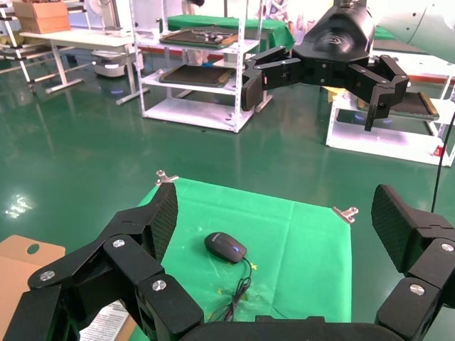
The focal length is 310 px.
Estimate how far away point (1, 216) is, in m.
1.752
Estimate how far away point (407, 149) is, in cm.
249.5
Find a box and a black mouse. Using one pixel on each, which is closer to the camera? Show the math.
Box: pixel (43, 17), depth ≈ 273.5 cm
Black mouse: pixel (222, 245), depth ≈ 70.5 cm
Compare the depths: 70.5 < 273.5
Answer: black mouse
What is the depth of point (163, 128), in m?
2.703
